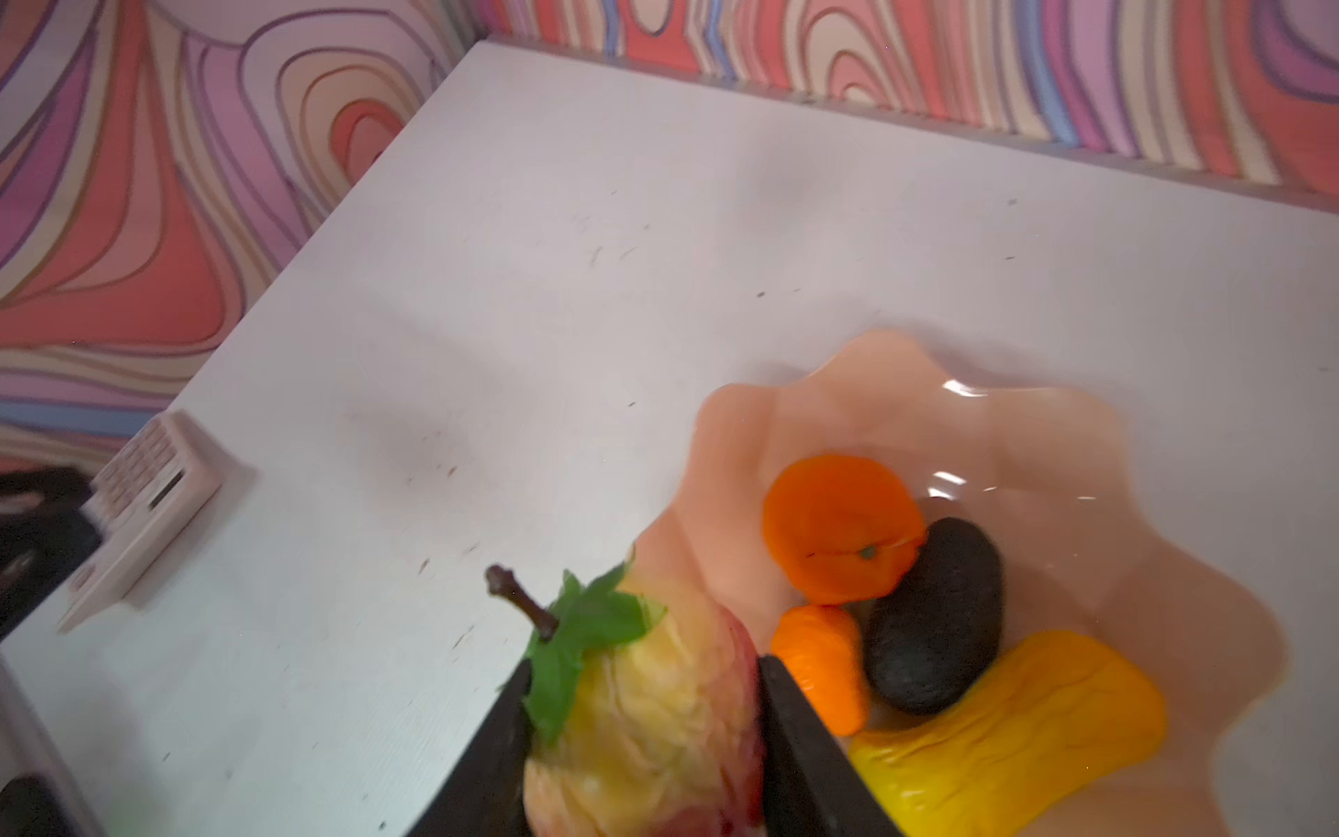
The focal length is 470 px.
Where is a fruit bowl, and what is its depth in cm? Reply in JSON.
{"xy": [1011, 460], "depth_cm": 24.3}
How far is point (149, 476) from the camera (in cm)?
38.0
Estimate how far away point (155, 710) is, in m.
0.328
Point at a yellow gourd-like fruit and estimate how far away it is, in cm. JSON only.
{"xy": [1062, 716], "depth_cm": 18.2}
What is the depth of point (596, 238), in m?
0.408
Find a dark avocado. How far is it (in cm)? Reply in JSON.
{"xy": [932, 632], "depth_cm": 21.1}
